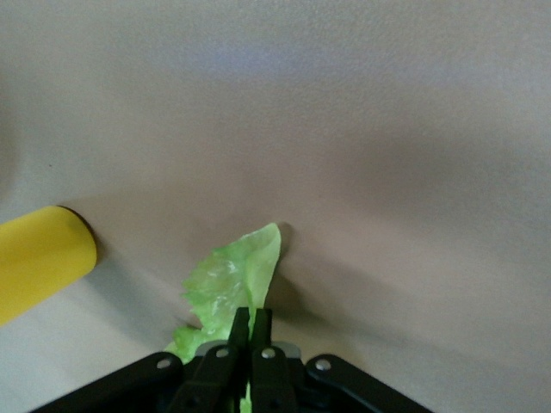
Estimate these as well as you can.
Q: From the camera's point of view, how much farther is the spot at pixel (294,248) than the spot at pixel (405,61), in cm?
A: 4.2
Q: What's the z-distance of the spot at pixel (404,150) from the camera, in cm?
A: 10.9
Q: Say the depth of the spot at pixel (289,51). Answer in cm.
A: 11.2
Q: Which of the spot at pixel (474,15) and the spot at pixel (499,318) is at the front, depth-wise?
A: spot at pixel (474,15)
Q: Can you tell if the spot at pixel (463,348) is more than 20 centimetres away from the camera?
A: No
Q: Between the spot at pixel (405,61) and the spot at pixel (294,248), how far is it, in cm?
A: 8.1
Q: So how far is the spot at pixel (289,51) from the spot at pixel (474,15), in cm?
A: 5.4
